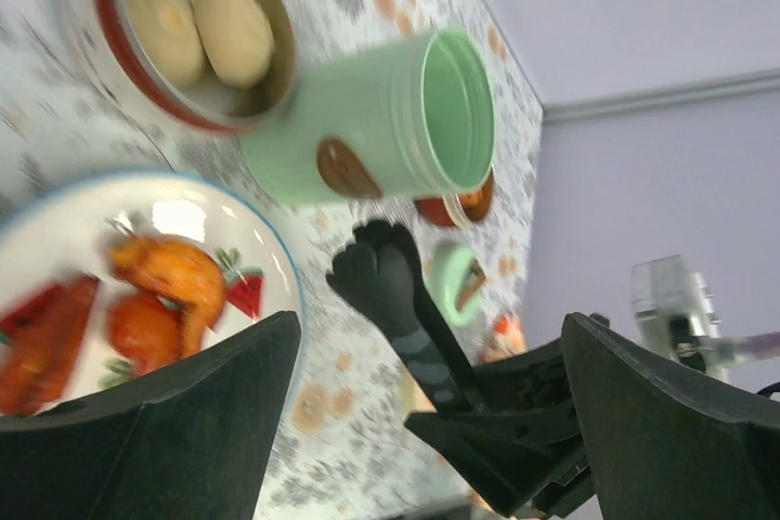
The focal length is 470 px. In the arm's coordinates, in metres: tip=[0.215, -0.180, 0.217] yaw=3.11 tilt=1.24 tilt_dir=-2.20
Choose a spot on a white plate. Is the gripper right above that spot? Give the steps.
White plate: pixel (44, 246)
Going straight down, the gripper lands at: (124, 303)
Error right in the image ≈ -0.034 m
Error up in the image ≈ 0.029 m
Image right, in the arm's axes = (cos(yaw), sin(yaw)) = (cos(3.11), sin(3.11)) = (-1.000, 0.032)
Image up, in the arm's axes = (-sin(yaw), cos(yaw)) = (-0.032, -1.000)
Move = error right * image right + error up * image up = -0.034 * (-1.000, 0.032) + 0.029 * (-0.032, -1.000) = (0.033, -0.030) m
New position = tip + move = (0.215, -0.180) + (0.033, -0.030) = (0.248, -0.210) m
Length of the move = sqrt(0.033^2 + (-0.030)^2) = 0.045 m
Lined up (within 0.02 m)? 0.045 >= 0.02, so no
